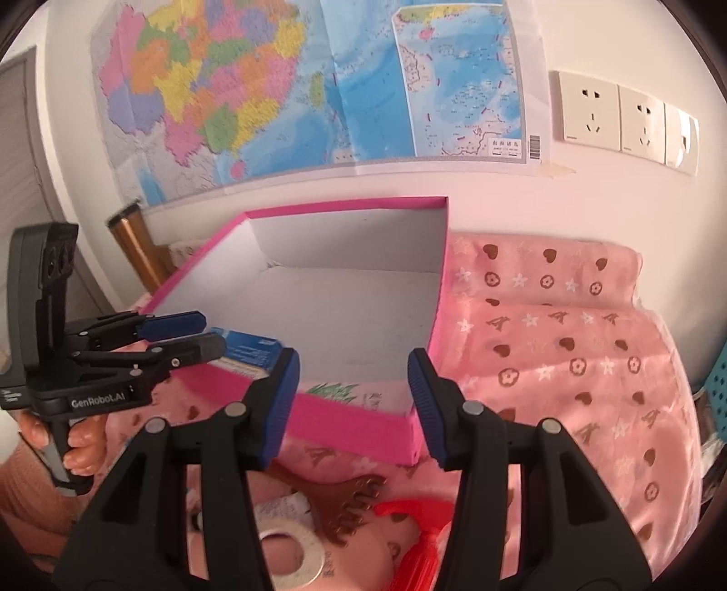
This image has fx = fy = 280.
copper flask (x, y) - (x=136, y=250)
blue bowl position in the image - No blue bowl in this image
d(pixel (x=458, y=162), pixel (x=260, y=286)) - 32.1 centimetres
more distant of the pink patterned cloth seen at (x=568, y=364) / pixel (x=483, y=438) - The pink patterned cloth seen at (x=568, y=364)
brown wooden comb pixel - (x=350, y=505)
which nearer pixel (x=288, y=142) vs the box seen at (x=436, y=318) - The box seen at (x=436, y=318)
